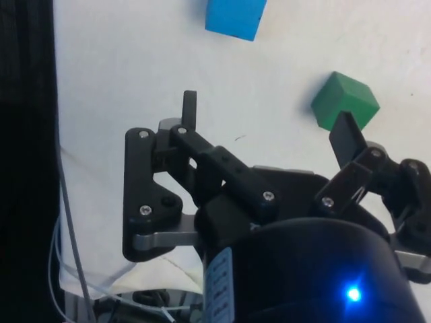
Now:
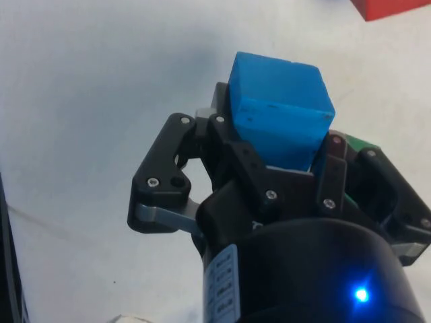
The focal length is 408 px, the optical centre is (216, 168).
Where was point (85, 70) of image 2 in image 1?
[136, 15]
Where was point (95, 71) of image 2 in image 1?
[144, 15]
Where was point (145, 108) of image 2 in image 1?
[180, 49]
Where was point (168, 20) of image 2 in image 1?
out of view
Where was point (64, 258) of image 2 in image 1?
[101, 193]
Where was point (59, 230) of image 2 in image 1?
[100, 164]
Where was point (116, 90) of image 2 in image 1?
[159, 32]
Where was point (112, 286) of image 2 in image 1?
hidden
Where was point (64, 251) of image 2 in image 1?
[102, 185]
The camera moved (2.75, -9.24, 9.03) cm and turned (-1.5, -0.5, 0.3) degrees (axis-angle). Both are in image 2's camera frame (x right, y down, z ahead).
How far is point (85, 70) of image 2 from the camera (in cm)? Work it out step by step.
In image 1: (136, 15)
Lens distortion: small
With the camera's turn undone = (136, 15) rotated by (1.5, 0.5, -0.3) degrees = (138, 3)
Parallax in y = 3 - 70 = -67 px
Pixels from centre = 3 - 168 = -165 px
Depth = (focal length * move down - pixels from centre * move ahead) / parallax = (408 * (-9.24) - (-165) * 9.03) / (-67) = (-3769.92 - (-1489.95)) / (-67) = -2279.97 / (-67) = 34.0 cm
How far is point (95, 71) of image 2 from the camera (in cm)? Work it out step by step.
In image 1: (144, 15)
Lens distortion: small
With the camera's turn undone = (144, 15) rotated by (1.5, 0.5, -0.3) degrees = (146, 3)
Parallax in y = 3 - 71 = -68 px
Pixels from centre = 3 - 168 = -165 px
Depth = (focal length * move down - pixels from centre * move ahead) / parallax = (408 * (-9.24) - (-165) * 9.03) / (-68) = (-3769.92 - (-1489.95)) / (-68) = -2279.97 / (-68) = 33.5 cm
